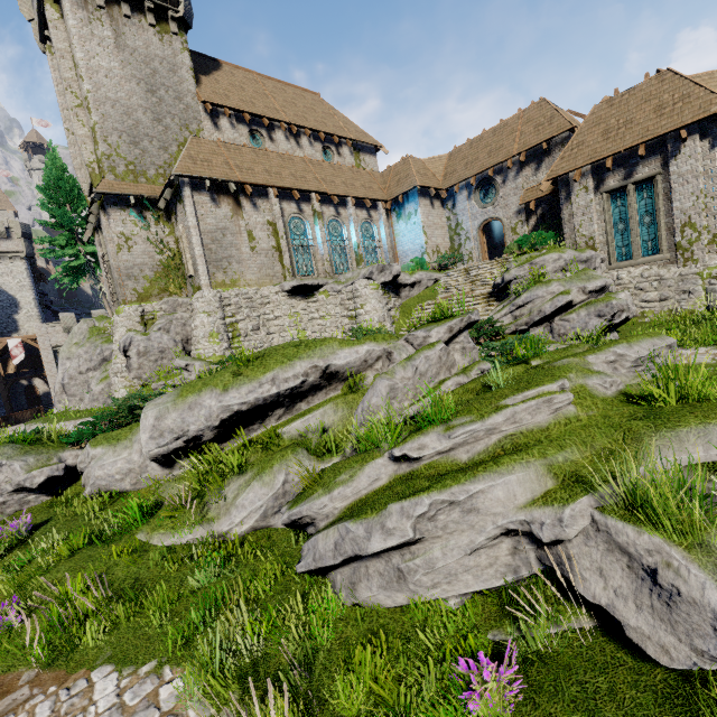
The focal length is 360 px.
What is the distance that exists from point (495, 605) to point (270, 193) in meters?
21.9

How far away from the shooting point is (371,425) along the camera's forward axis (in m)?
6.65

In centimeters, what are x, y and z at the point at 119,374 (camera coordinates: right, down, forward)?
(-1185, 81, 1777)

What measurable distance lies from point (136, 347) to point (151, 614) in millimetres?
14619

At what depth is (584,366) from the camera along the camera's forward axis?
20.8ft

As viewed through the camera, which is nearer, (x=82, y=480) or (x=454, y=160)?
(x=82, y=480)

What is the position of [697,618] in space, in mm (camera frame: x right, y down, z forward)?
(2886, 2218, 3053)

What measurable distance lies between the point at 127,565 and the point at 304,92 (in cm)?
3495

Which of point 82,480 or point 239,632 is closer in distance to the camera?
point 239,632

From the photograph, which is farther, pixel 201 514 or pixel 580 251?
pixel 580 251

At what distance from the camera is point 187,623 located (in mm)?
5676

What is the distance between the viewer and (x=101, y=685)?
4836 mm

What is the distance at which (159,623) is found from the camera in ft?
18.5

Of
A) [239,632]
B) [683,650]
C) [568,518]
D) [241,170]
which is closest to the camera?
[683,650]

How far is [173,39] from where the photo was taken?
21.0 meters

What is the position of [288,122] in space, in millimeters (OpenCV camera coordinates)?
(-4919, -16569, 25188)

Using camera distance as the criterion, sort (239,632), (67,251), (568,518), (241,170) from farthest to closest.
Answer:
(67,251) → (241,170) → (239,632) → (568,518)

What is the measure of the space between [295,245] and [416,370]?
17.1 metres

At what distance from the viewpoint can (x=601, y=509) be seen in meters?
3.98

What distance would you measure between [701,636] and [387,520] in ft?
10.0

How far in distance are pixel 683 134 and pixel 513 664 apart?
65.9 feet

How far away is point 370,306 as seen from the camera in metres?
18.8

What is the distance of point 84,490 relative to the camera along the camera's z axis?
10578 mm
